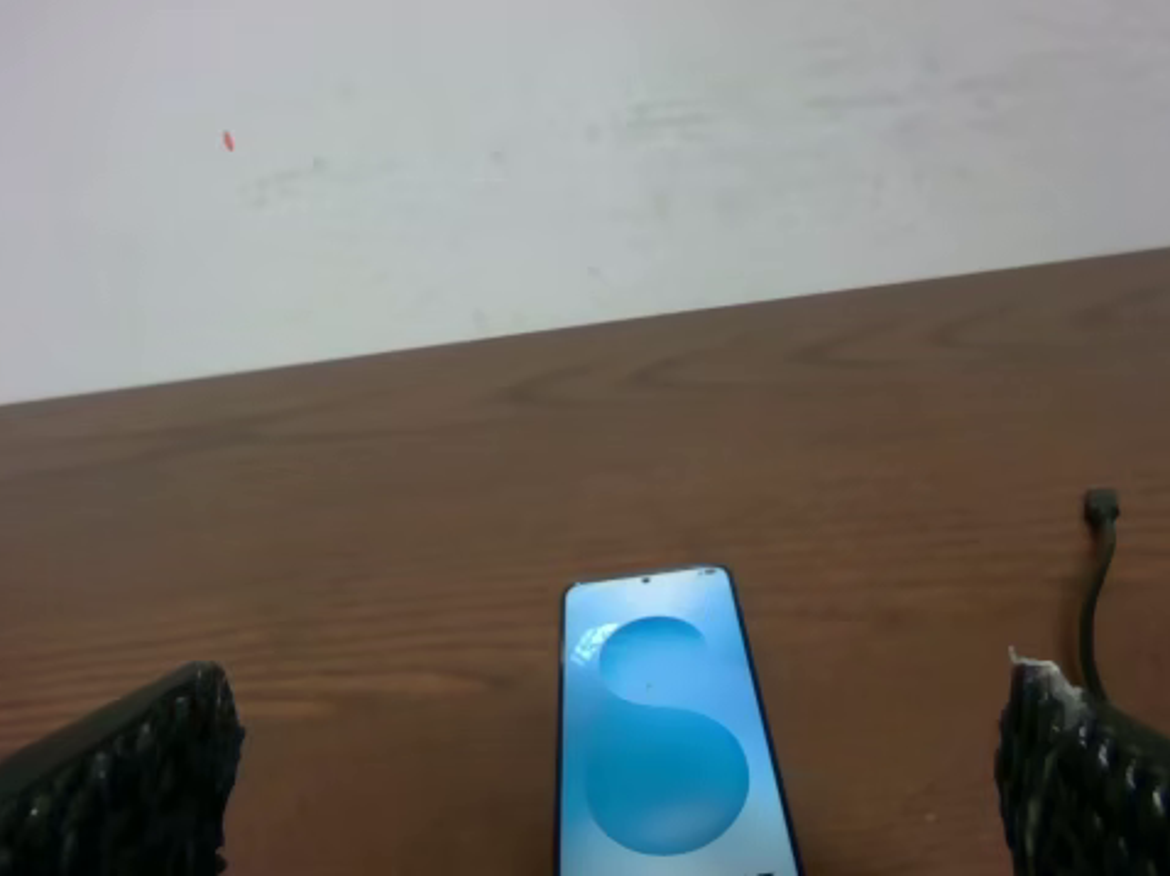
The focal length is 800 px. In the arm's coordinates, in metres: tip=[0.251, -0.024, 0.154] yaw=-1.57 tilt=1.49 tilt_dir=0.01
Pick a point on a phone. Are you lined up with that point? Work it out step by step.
Phone: pixel (671, 811)
Going straight down, the gripper lands: below the image
Gap right in the image ≈ -0.004 m
Gap up in the image ≈ 0.094 m
Image right, in the arm's axes = (cos(yaw), sin(yaw)) = (cos(-1.57), sin(-1.57)) = (0.001, -1.000)
Image up, in the arm's axes = (-sin(yaw), cos(yaw)) = (1.000, 0.001)
Move = gap right * image right + gap up * image up = -0.004 * (0.001, -1.000) + 0.094 * (1.000, 0.001) = (0.094, 0.004) m
New position = tip + move = (0.251, -0.024) + (0.094, 0.004) = (0.345, -0.020) m
Length of the move = sqrt(0.094^2 + 0.004^2) = 0.094 m
Lined up (within 0.02 m)? 0.094 >= 0.02, so no
